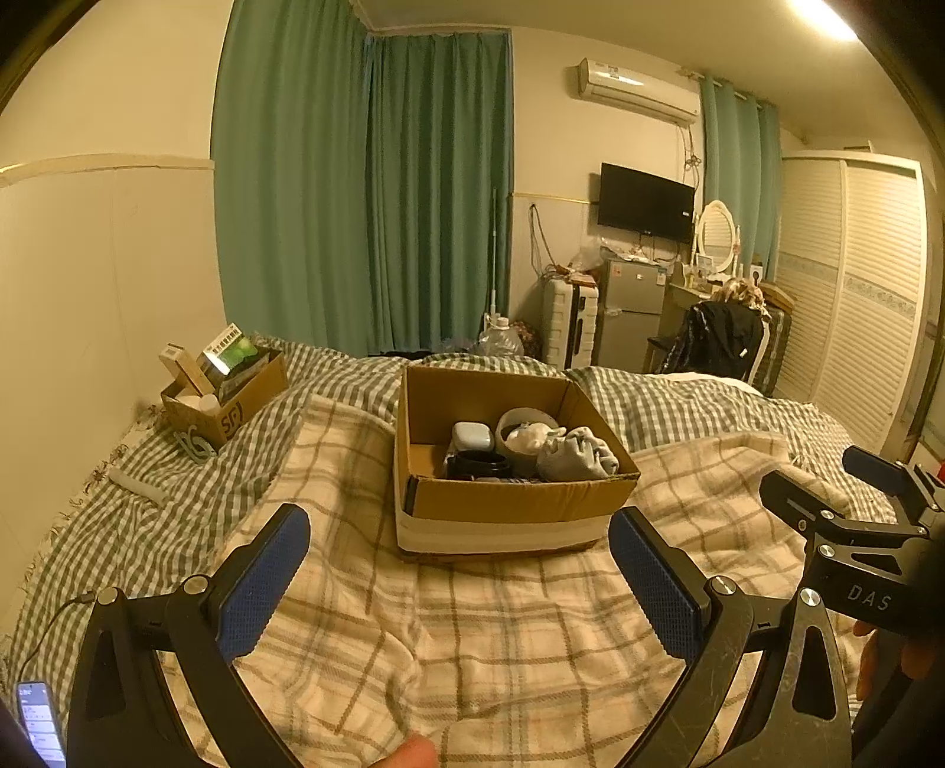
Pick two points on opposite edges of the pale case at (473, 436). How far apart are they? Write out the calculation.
Actual size ~ 4.7 cm
Opposite edges: (452, 437), (492, 436)
Size in pixels = sqrt((492 - 452)**2 + (437 - 436)**2) = 40 px
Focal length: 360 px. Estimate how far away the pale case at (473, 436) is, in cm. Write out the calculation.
Depth = focal length * actual size / size in pixels = 360 * 4.7 / 40 = 42.3 cm
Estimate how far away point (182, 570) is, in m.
0.29
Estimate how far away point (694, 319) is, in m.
1.30
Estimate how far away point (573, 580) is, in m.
0.31
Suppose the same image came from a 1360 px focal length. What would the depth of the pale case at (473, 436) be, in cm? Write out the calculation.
Depth = focal length * actual size / size in pixels = 1360 * 4.7 / 40 = 159.8 cm
